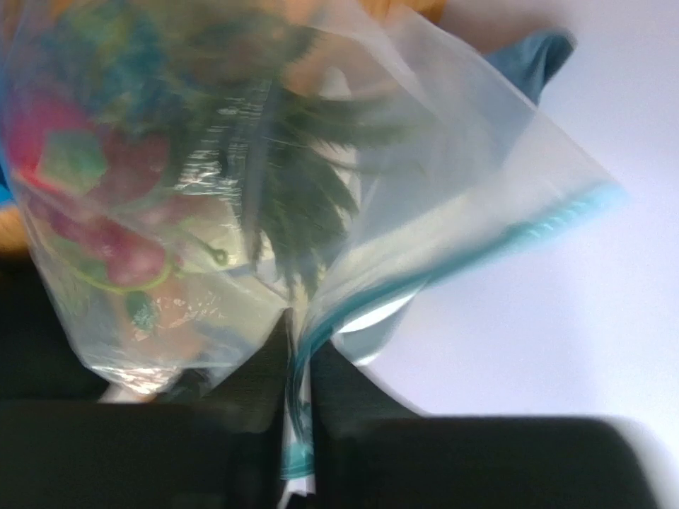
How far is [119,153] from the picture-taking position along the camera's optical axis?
21.6 centimetres

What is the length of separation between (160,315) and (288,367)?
0.13m

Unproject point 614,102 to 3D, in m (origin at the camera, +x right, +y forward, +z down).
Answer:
(0.245, 0.429, -0.136)

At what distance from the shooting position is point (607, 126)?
44.0 centimetres

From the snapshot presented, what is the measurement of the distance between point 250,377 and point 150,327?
0.444ft

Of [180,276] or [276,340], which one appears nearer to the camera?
[276,340]

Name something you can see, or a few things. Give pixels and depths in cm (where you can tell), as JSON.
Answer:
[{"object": "fake food", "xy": [98, 196], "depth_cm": 21.3}, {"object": "bag", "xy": [438, 180]}]

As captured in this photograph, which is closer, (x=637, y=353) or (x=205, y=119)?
(x=205, y=119)

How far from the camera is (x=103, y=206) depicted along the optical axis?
0.697 ft

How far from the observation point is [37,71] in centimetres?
21.6

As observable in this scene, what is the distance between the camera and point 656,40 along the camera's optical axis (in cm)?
39.5

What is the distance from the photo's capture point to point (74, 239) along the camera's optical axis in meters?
0.21

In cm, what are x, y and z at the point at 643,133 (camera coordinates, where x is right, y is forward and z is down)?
(26.6, 42.6, -10.6)

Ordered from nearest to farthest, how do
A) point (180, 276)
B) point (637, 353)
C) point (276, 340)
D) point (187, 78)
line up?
point (276, 340) < point (180, 276) < point (187, 78) < point (637, 353)

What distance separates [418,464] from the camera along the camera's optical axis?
0.103ft

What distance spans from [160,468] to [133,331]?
19.6 cm

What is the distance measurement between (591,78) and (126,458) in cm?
50.1

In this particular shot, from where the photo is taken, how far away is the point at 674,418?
51.2cm
